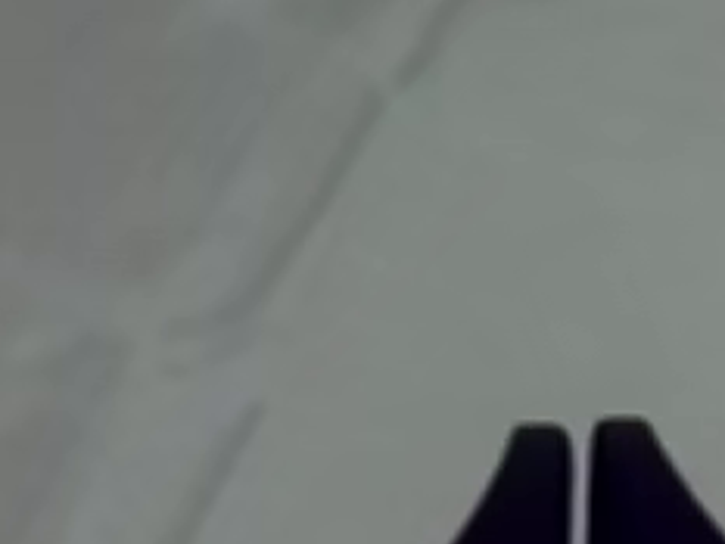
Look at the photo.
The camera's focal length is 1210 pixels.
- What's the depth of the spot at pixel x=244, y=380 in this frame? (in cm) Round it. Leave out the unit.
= 36
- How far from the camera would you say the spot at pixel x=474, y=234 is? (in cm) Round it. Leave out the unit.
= 43
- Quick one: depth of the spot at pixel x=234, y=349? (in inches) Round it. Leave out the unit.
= 15
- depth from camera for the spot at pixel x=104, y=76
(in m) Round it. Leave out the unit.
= 0.46
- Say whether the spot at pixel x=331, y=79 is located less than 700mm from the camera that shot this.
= yes
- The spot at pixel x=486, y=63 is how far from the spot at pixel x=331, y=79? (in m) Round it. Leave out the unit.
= 0.07
